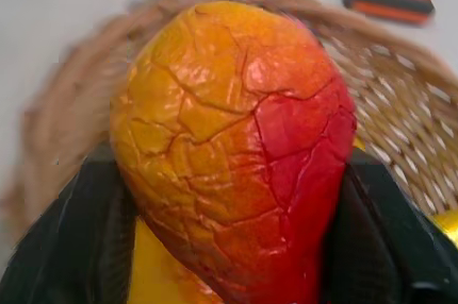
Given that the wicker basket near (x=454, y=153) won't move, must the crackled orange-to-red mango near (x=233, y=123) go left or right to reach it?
right

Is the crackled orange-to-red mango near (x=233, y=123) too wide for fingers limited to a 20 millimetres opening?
yes

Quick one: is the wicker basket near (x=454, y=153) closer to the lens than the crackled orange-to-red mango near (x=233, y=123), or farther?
farther

